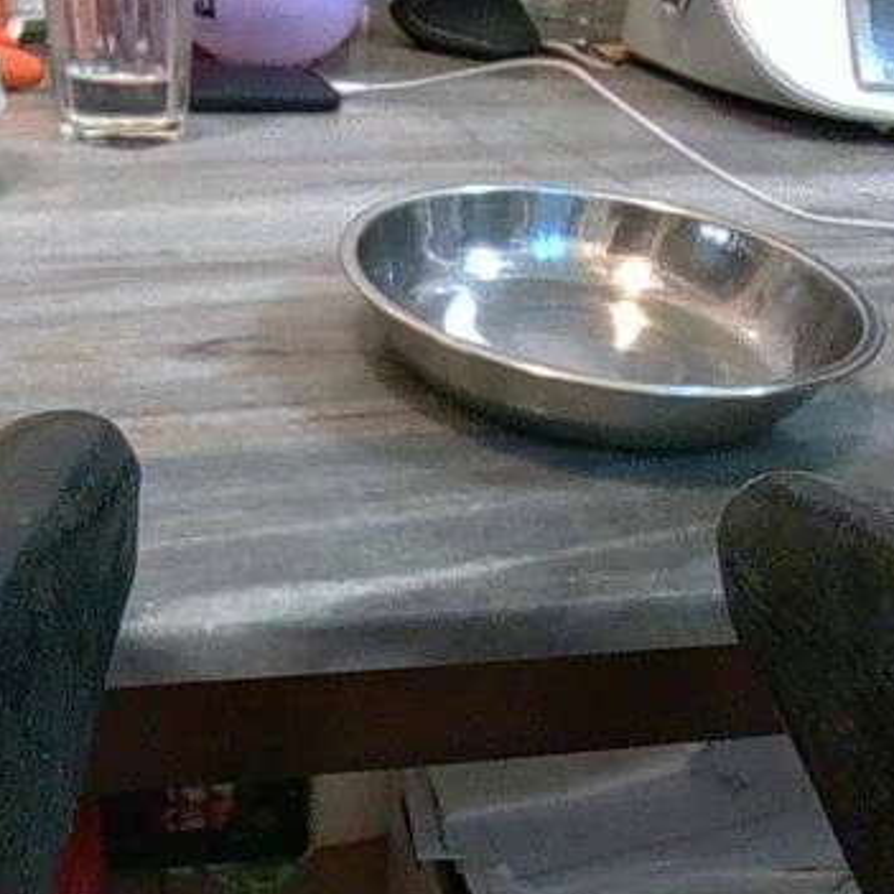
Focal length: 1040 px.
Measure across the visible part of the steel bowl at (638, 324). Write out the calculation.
Physical size: about 14.4 cm
Opposite edges: (347, 276), (867, 362)
Size in the image = sqrt((867 - 347)^2 + (362 - 276)^2) = 527 px
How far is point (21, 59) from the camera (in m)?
0.555
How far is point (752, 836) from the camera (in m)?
0.747
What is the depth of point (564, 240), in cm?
36.4
